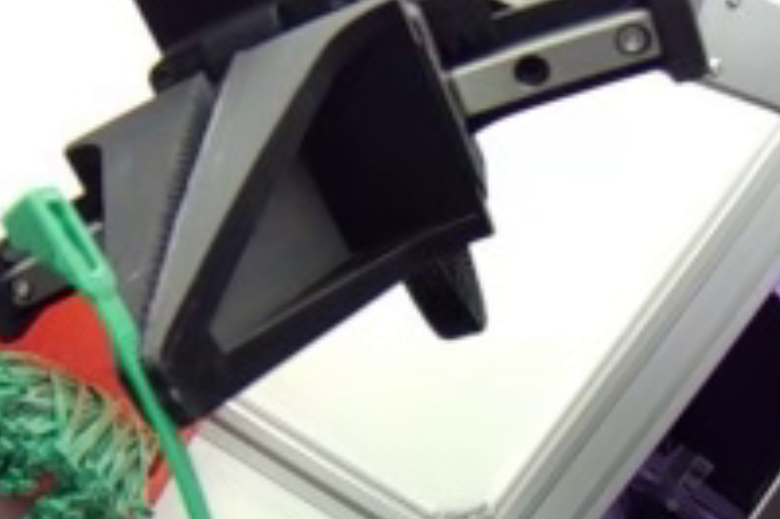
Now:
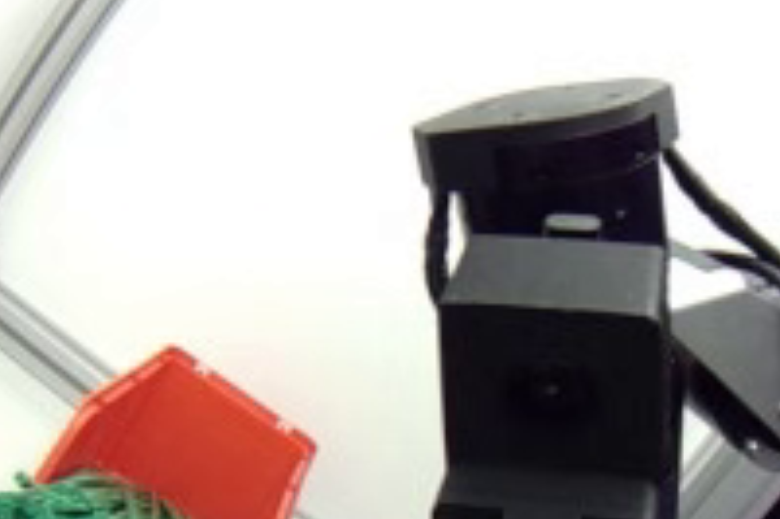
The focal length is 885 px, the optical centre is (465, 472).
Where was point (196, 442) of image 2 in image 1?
hidden
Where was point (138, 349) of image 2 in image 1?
hidden
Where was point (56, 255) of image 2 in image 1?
out of view
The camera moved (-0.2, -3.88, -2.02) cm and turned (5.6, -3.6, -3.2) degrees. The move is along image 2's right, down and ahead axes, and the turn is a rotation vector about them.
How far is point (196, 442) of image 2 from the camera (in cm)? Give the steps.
Match in image 1: hidden, so can't triangulate
Estimated depth ≈ 65.2 cm
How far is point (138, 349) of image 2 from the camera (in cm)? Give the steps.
Match in image 1: hidden, so can't triangulate
Estimated depth ≈ 77.6 cm
